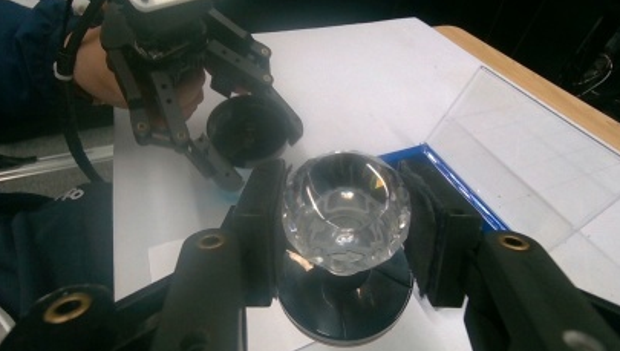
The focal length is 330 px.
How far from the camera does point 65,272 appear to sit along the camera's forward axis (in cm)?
24.8

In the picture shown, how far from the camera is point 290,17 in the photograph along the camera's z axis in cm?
111.5

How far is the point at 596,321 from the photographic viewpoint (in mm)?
49

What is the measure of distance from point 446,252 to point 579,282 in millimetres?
243

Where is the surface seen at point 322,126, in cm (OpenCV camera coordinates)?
(1.3, -5.2, 35.4)

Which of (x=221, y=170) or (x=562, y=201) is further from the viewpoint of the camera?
(x=562, y=201)

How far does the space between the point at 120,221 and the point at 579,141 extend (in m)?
0.335

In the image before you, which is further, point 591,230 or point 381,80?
point 381,80

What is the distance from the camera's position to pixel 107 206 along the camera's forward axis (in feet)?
0.988

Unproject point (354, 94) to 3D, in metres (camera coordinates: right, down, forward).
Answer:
(0.054, -0.098, 0.403)

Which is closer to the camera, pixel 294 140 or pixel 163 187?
pixel 294 140

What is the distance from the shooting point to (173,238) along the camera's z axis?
247 mm

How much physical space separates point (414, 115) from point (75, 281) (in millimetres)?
352

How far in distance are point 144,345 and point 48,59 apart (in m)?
0.281

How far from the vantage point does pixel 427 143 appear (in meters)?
0.346

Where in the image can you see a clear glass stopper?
[343,209]

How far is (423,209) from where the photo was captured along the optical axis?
8.5cm

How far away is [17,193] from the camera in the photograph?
307mm
